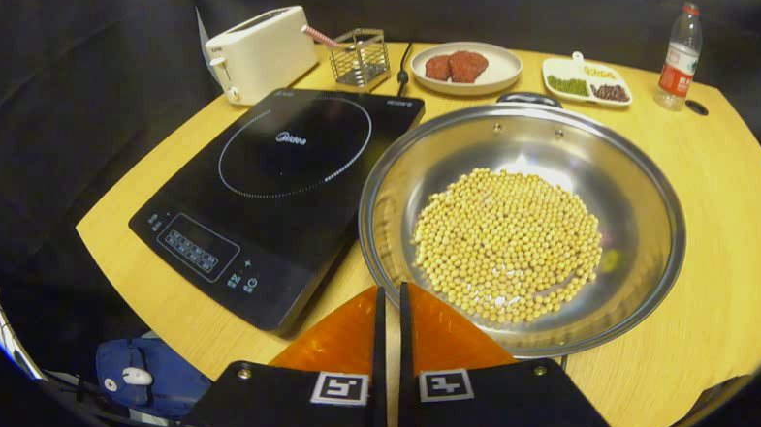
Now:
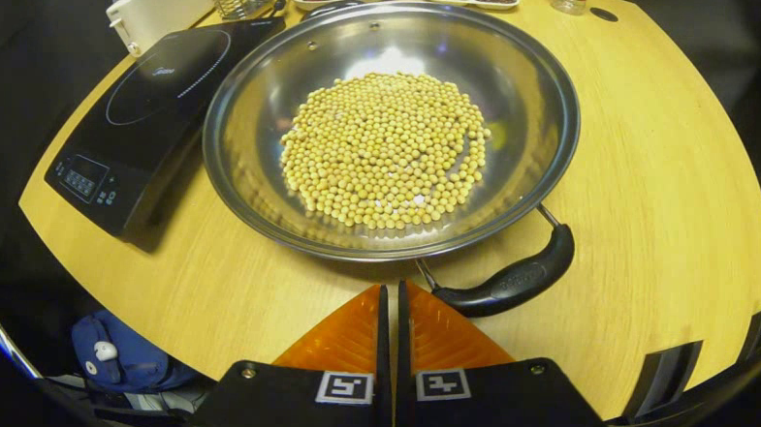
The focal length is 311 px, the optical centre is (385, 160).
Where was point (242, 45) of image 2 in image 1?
[385, 127]
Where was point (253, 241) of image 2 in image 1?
hidden
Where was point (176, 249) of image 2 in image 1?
hidden
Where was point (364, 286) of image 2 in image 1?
hidden
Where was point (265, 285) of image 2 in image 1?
hidden
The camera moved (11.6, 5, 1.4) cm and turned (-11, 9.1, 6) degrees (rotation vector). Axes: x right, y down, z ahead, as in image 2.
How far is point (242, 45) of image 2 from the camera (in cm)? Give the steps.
Same point in image 1: (385, 127)
Lens distortion: too large to triangulate
Depth by eye ≈ 32.4 cm
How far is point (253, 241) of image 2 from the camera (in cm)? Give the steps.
Same point in image 1: hidden, so can't triangulate
Depth by eye ≈ 22.1 cm
